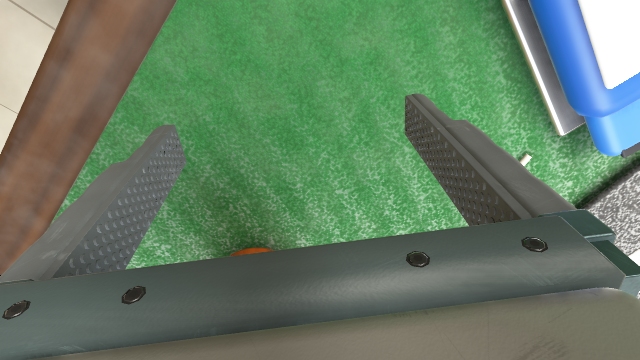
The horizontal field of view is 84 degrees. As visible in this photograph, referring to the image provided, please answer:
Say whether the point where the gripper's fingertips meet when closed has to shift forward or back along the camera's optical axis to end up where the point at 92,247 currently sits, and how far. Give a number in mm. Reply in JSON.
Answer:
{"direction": "back", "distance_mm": 89}

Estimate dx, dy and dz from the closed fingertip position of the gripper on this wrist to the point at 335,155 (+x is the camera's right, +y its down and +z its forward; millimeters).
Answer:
(33, 1, 208)

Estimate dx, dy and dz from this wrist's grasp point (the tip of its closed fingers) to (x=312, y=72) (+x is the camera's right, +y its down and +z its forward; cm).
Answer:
(0.8, -8.1, 16.0)

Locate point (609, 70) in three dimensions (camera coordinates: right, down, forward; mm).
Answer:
(252, -95, 311)

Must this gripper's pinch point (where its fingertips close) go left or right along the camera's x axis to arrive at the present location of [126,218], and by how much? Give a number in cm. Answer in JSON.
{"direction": "left", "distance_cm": 6.0}

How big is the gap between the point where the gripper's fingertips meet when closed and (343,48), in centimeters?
18.5

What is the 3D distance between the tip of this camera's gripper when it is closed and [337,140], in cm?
20.3

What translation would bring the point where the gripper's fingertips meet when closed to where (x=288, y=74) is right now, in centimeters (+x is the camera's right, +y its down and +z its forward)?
(-1.7, -7.8, 15.9)

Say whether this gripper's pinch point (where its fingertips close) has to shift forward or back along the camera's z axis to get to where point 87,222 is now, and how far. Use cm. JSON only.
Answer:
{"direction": "back", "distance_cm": 8.6}

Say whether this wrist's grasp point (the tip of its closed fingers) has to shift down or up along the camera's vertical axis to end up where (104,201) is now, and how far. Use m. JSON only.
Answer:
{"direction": "down", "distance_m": 0.037}

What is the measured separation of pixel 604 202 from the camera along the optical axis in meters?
0.449

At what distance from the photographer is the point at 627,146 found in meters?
0.372

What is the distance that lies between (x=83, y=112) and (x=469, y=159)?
0.398 metres

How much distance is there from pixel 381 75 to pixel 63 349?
0.355 m

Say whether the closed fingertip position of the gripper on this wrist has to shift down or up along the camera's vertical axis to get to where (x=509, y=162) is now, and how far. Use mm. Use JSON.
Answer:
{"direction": "down", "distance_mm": 23}

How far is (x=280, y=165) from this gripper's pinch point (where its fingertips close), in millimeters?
212

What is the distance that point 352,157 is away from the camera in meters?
0.416

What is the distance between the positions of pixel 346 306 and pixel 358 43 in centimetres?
33.2

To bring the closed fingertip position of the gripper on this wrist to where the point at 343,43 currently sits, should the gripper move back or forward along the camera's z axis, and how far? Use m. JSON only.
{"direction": "forward", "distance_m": 0.148}

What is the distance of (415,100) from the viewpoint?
19.0cm
